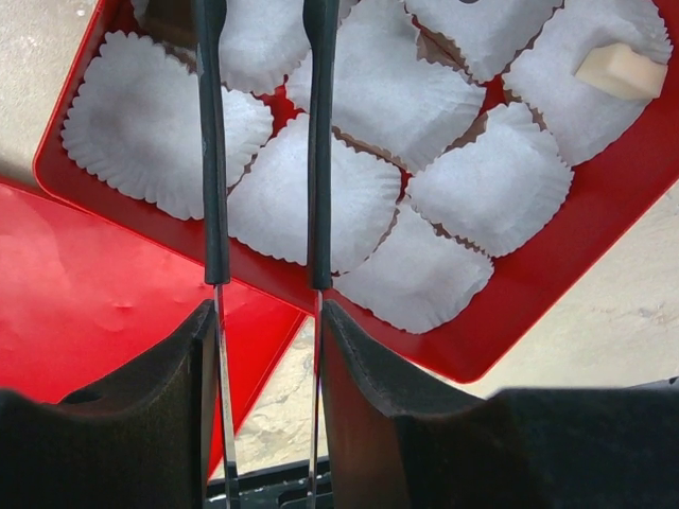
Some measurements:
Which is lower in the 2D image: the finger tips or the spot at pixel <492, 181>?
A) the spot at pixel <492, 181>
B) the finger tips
B)
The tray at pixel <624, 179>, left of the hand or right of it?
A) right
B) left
A)
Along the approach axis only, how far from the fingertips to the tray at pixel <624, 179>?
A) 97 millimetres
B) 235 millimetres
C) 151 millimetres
A)
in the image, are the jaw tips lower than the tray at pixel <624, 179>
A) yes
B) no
A)
